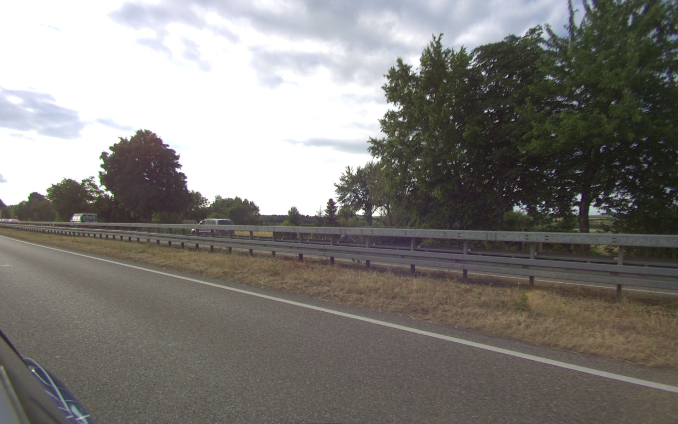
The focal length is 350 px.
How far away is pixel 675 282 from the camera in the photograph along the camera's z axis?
17.4 feet

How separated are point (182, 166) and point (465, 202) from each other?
44706 millimetres

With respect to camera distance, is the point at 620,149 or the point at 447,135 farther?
the point at 447,135

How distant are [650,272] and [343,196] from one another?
68.5 m

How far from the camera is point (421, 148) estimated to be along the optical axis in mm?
19684

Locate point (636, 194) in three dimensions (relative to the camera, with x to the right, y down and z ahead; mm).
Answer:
(13621, -710, 15826)

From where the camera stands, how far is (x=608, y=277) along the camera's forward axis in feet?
19.0

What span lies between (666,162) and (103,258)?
2277 cm

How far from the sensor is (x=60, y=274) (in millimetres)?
9309

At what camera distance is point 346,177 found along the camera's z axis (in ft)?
241

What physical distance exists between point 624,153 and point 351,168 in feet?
200

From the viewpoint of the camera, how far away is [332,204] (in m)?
37.0

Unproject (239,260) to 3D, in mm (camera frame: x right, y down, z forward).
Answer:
(-2922, 1518, 10985)

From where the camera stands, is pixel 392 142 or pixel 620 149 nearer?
pixel 620 149

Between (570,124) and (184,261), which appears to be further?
(570,124)

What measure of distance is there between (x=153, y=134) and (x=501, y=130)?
47.2m

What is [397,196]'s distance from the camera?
22.5 meters

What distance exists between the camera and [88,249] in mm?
15884

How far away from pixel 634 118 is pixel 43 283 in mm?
17345

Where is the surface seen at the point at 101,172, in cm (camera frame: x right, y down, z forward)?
(-3139, -495, 4755)

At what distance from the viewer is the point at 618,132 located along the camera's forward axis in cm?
1230

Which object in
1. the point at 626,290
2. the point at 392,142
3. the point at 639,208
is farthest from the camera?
the point at 392,142

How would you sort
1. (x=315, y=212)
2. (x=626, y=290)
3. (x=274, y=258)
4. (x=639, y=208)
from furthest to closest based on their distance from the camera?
(x=315, y=212) > (x=639, y=208) > (x=274, y=258) > (x=626, y=290)
